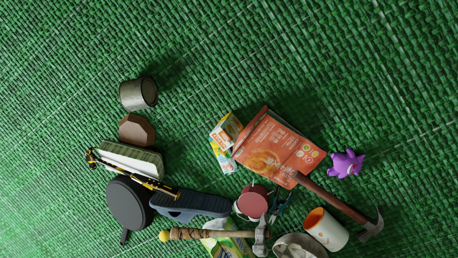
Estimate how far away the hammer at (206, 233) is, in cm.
97.9
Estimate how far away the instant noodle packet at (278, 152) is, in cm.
90.6
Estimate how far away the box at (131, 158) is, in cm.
104.2
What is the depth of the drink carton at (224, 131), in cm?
88.5
